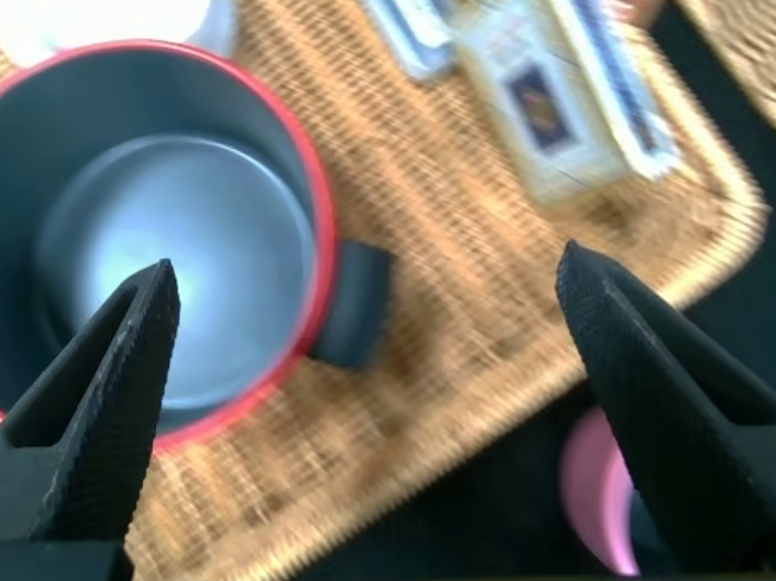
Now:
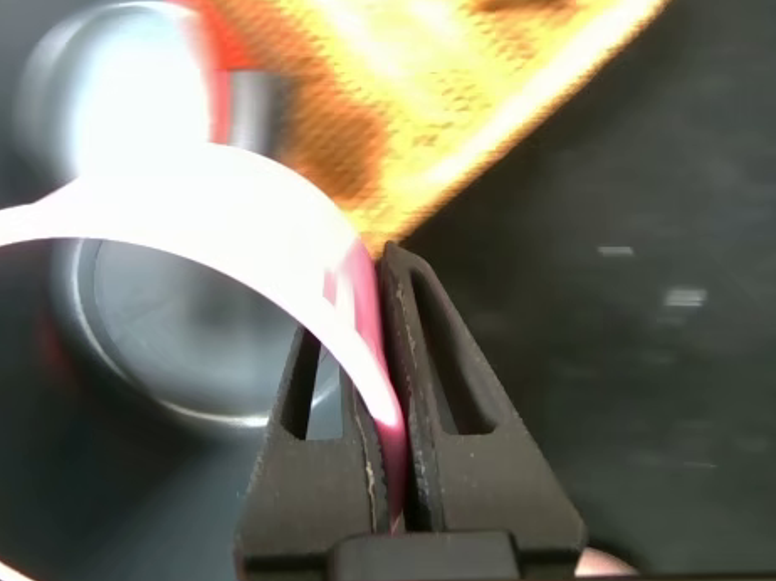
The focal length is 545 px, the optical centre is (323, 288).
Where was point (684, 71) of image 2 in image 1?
[717, 297]
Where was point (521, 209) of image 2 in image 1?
[574, 404]
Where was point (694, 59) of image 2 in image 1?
[725, 288]
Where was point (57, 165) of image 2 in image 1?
[75, 286]
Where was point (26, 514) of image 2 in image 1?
on the gripper
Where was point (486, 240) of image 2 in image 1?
[538, 432]
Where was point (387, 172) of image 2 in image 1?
[446, 349]
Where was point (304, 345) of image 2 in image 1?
on the gripper
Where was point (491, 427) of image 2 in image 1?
on the gripper
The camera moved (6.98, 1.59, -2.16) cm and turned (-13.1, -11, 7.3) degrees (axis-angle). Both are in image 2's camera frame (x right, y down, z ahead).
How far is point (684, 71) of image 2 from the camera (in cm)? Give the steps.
In image 1: (717, 297)
Lens distortion: small
Without the rotation = (717, 297) rotated by (13.1, 11, -7.3) degrees = (914, 90)
Disparity in x = 914 − 684 = 230 px
Pixels from centre = 914 − 323 = 591 px
Depth = (focal length × move right − pixels from centre × move ahead) / disparity = (545 × 6.98 − 591 × (-2.16)) / 230 = (3804.1 − (-1276.56)) / 230 = 5080.66 / 230 = 22.1 cm
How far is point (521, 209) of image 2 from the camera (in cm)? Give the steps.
In image 1: (574, 404)
Lens distortion: small
Without the rotation = (574, 404) rotated by (13.1, 11, -7.3) degrees = (716, 241)
Disparity in x = 716 − 521 = 195 px
Pixels from centre = 716 − 323 = 393 px
Depth = (focal length × move right − pixels from centre × move ahead) / disparity = (545 × 6.98 − 393 × (-2.16)) / 195 = (3804.1 − (-848.88)) / 195 = 4652.98 / 195 = 23.9 cm
